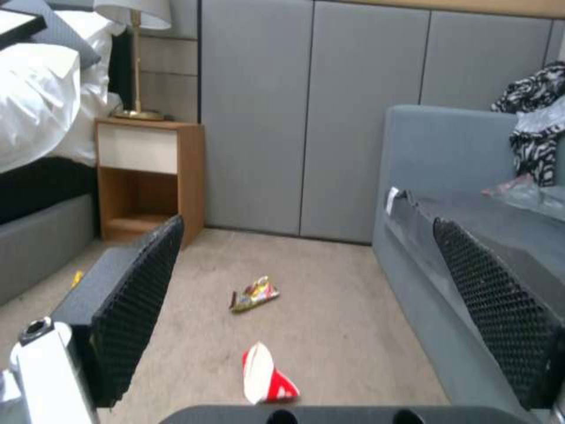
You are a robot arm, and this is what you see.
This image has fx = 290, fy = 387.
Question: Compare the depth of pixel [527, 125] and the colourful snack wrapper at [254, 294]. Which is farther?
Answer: pixel [527, 125]

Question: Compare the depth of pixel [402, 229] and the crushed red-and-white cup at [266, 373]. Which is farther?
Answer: pixel [402, 229]

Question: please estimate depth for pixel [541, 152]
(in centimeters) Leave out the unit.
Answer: 108.5

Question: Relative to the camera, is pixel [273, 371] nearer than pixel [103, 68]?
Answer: Yes.

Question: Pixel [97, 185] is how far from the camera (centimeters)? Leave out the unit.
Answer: 128.7

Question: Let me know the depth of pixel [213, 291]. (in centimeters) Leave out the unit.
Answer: 100.0

